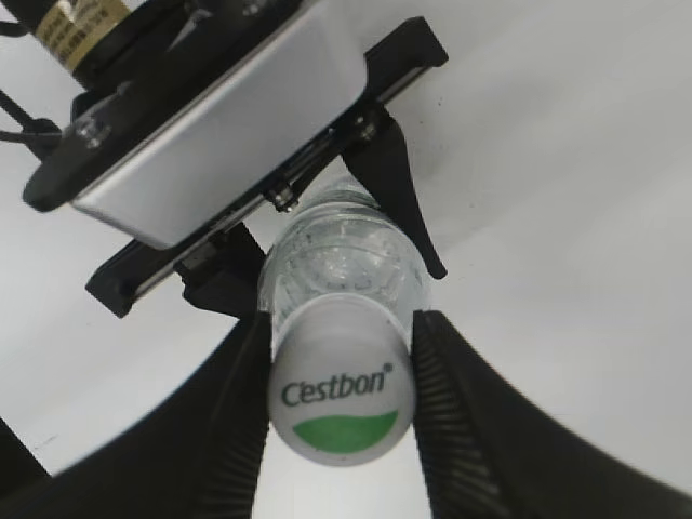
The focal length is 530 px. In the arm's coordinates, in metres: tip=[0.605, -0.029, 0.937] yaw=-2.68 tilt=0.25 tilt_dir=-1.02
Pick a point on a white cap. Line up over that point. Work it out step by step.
White cap: at (341, 394)
Where the gripper would land: (344, 350)
Error right in the picture ≈ 0.000 m
Error up in the picture ≈ -0.001 m
Picture right, in the arm's axes = (cos(yaw), sin(yaw)) = (cos(-2.68), sin(-2.68)) = (-0.895, -0.445)
Picture up, in the arm's axes = (-sin(yaw), cos(yaw)) = (0.445, -0.895)
Move = error right * picture right + error up * picture up = 0.000 * (-0.895, -0.445) + (-0.001) * (0.445, -0.895) = (0.000, 0.001) m
Target = tip + move = (0.605, -0.029) + (0.000, 0.001) = (0.605, -0.028) m
Distance to move = sqrt(0.000^2 + 0.001^2) = 0.001 m
Lined up before moving (within 0.02 m)? 0.001 < 0.02, so yes
